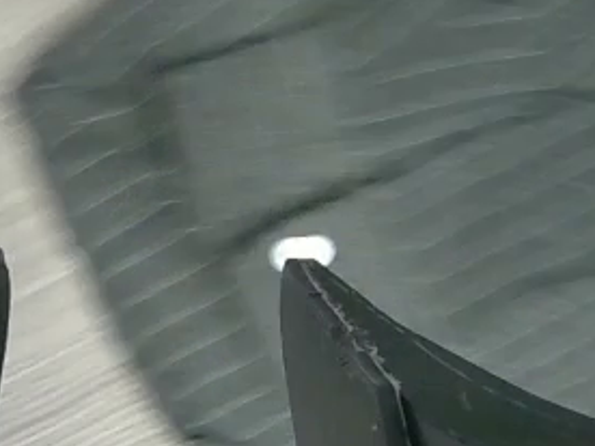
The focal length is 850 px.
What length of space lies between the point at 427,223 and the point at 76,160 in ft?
0.362

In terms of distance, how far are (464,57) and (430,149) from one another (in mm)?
29

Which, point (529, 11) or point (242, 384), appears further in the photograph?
point (242, 384)

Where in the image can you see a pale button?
(298,253)

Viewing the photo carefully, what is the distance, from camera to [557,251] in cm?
27.6

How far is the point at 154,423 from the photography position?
11.49 inches

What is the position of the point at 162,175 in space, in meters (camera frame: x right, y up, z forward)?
(-0.042, 0.015, 0.259)

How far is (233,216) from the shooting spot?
26.6 centimetres

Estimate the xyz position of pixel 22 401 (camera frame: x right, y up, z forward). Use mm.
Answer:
(-95, -62, 288)

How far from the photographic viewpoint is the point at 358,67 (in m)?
0.256

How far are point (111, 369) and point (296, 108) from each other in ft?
0.357

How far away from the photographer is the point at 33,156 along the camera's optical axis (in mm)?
260

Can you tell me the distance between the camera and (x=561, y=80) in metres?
0.260

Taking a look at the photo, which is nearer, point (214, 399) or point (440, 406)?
point (440, 406)

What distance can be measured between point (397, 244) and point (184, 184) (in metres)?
0.069

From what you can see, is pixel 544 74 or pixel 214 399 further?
pixel 214 399

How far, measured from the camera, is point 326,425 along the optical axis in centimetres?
11.5

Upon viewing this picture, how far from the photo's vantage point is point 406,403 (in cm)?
8.6
